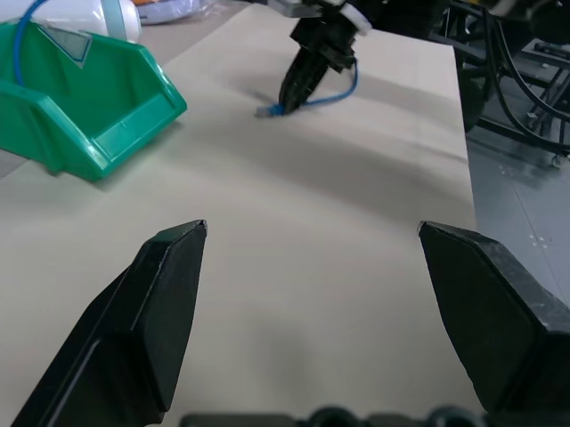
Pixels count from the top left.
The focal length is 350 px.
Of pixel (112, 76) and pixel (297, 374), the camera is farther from pixel (112, 76).
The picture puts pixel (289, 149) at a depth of 346 mm.
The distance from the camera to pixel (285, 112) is 388 mm.
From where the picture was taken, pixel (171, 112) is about 321 mm away.
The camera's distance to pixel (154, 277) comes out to 67 mm.
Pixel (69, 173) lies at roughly 289 mm from the camera.
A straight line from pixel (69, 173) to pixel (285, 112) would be 221 mm long.
